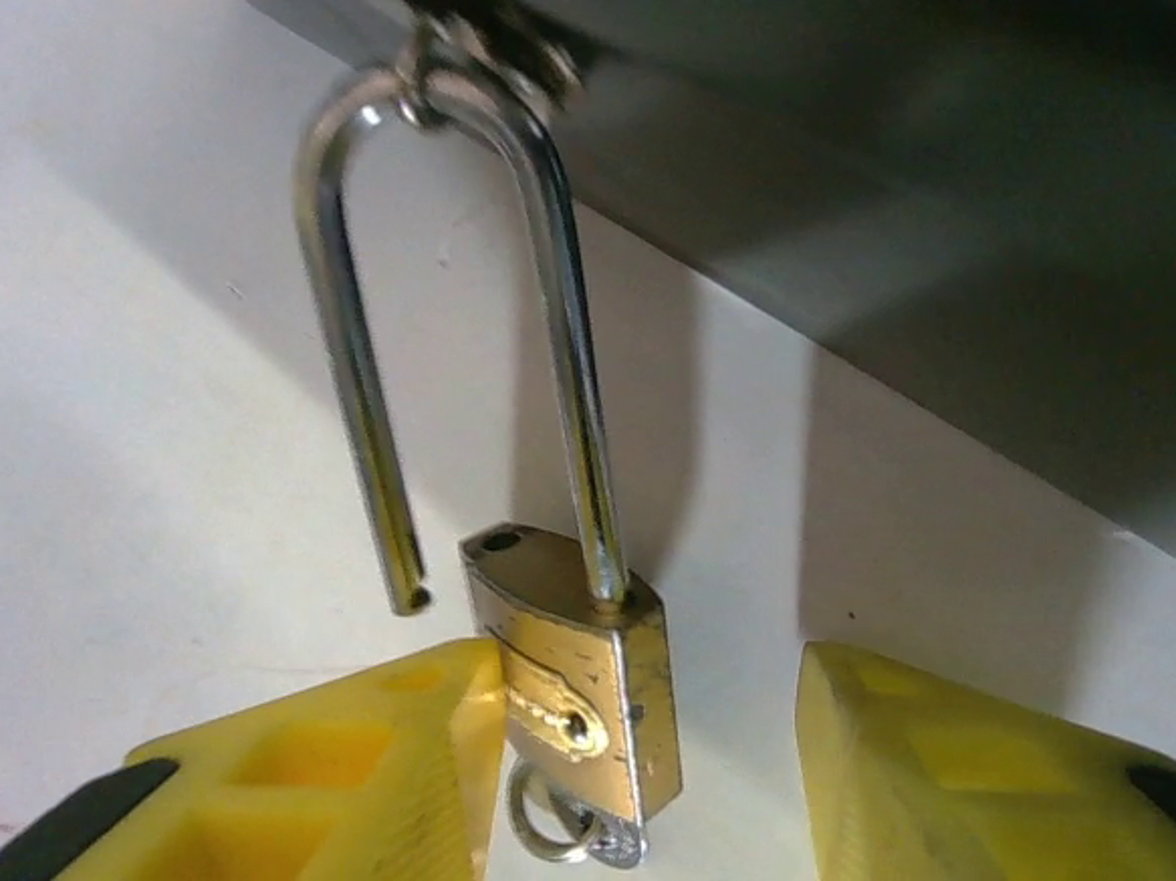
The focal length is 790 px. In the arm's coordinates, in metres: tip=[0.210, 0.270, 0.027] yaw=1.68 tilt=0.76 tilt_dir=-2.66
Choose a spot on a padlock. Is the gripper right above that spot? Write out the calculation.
Padlock: at (575, 690)
Spot straight below the gripper: (652, 681)
Gap right in the image ≈ -0.004 m
Gap up in the image ≈ 0.000 m
Image right, in the arm's axes = (cos(yaw), sin(yaw)) = (cos(1.68), sin(1.68)) = (-0.109, 0.994)
Image up, in the arm's axes = (-sin(yaw), cos(yaw)) = (-0.994, -0.109)
Move = gap right * image right + gap up * image up = -0.004 * (-0.109, 0.994) + 0.000 * (-0.994, -0.109) = (0.000, -0.004) m
New position = tip + move = (0.210, 0.270) + (0.000, -0.004) = (0.210, 0.266) m
Distance to move = sqrt(0.000^2 + (-0.004)^2) = 0.004 m
Lined up (within 0.02 m)? 0.004 < 0.02, so yes
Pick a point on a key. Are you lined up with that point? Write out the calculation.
Key: at (636, 845)
Spot straight below the gripper: (652, 681)
Gap right in the image ≈ -0.004 m
Gap up in the image ≈ -0.021 m
Image right, in the arm's axes = (cos(yaw), sin(yaw)) = (cos(1.68), sin(1.68)) = (-0.109, 0.994)
Image up, in the arm's axes = (-sin(yaw), cos(yaw)) = (-0.994, -0.109)
Move = gap right * image right + gap up * image up = -0.004 * (-0.109, 0.994) + (-0.021) * (-0.994, -0.109) = (0.021, -0.002) m
New position = tip + move = (0.210, 0.270) + (0.021, -0.002) = (0.231, 0.268) m
Distance to move = sqrt(0.021^2 + (-0.002)^2) = 0.021 m
Lined up (within 0.02 m)? 0.021 >= 0.02, so no
